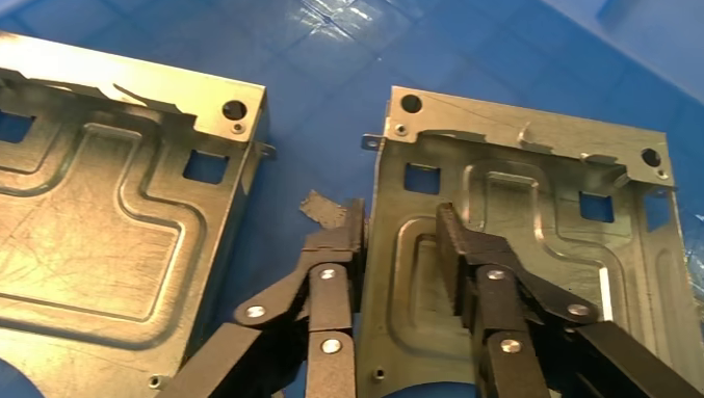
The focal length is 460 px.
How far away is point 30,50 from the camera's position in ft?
0.592

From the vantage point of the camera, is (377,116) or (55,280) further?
(377,116)

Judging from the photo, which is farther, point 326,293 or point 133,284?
point 133,284

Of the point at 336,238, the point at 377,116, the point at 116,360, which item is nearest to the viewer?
the point at 336,238

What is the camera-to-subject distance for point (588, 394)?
0.085 m

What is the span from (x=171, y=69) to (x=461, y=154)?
11.6cm

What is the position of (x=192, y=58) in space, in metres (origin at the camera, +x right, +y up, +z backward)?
(-0.075, 0.067, -0.222)

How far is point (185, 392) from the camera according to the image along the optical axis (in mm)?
77

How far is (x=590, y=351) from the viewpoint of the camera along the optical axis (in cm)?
8.3

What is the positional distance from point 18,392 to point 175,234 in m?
0.071

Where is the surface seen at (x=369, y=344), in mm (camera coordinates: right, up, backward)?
(6, -47, -144)

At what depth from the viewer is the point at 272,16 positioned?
23.8cm

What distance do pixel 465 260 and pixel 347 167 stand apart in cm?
10.1

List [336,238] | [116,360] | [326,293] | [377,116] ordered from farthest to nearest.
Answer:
[377,116]
[116,360]
[336,238]
[326,293]

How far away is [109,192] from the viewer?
0.184 m

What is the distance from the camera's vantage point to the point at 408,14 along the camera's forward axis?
0.248m

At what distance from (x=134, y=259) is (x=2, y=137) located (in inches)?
3.07

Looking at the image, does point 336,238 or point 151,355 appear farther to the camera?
point 151,355

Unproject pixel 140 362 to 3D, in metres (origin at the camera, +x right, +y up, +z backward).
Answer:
(-0.072, -0.056, -0.158)

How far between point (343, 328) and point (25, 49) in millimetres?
173

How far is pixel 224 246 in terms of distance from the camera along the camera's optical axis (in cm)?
17.7

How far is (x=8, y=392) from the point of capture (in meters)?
0.156

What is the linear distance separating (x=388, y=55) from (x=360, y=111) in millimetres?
39
